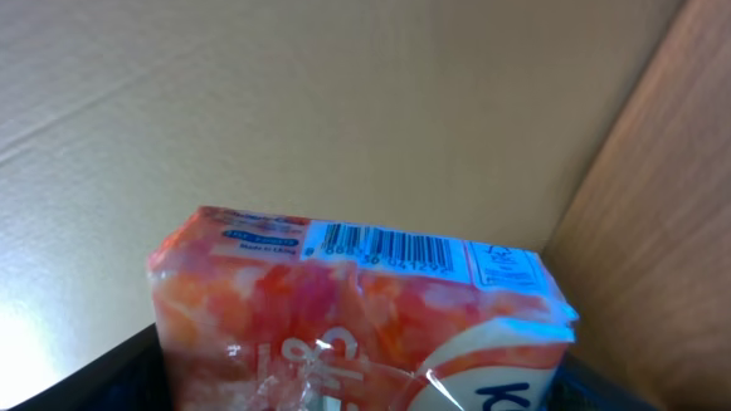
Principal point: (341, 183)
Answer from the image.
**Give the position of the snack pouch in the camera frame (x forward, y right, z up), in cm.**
6.4, -0.3, -2.1

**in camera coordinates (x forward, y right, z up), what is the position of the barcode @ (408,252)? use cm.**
7.2, 1.2, -1.2

